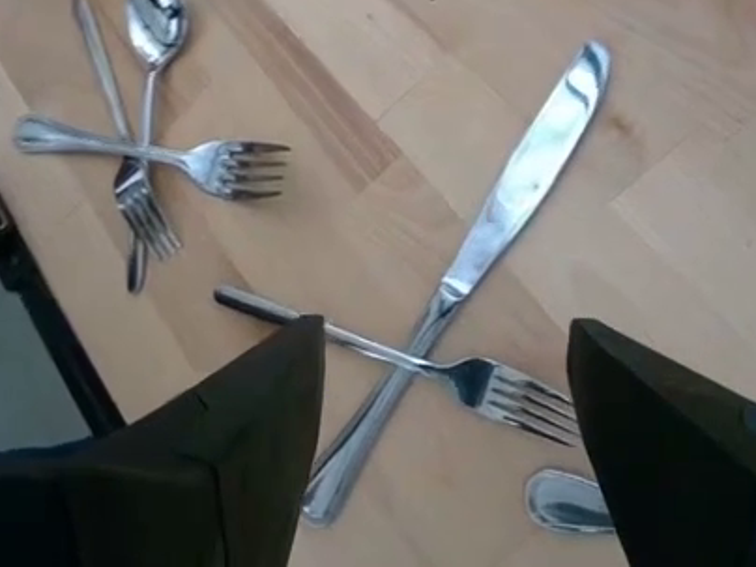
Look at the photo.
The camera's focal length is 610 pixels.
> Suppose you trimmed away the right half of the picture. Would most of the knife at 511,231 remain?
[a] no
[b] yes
a
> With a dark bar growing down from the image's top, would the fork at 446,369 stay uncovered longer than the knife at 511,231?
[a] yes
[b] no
a
